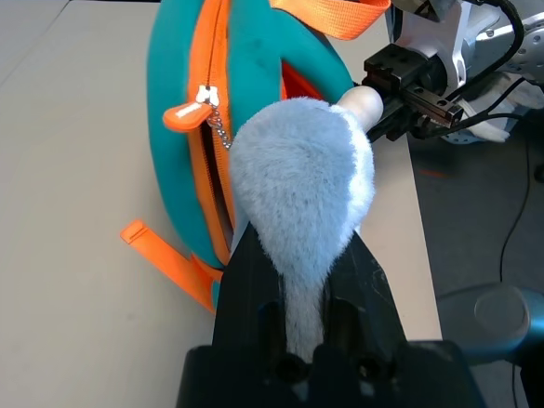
Check if point <405, 177> is closer to camera than point <308, 243>. Write 1 for yes and 0 for no.
Answer:
0
Check if point <209, 352> is closer to camera than point <355, 138>. Write 1 for yes and 0 for no.
Answer:
1
Check if point <184, 274> is closer to camera than point <72, 101>. Write 1 for yes and 0 for no.
Answer:
1
Depth reading at point <518, 185>?
Answer:
about 153.0 cm
Distance, point <355, 138> to point <518, 185>?
Answer:
about 175.5 cm
If I drew a straight line from point <72, 101> to point <308, 243>, how long would it be?
Answer:
about 54.2 cm
Please give distance of point <184, 274> from point <209, 352>.
Answer:
about 31.1 cm
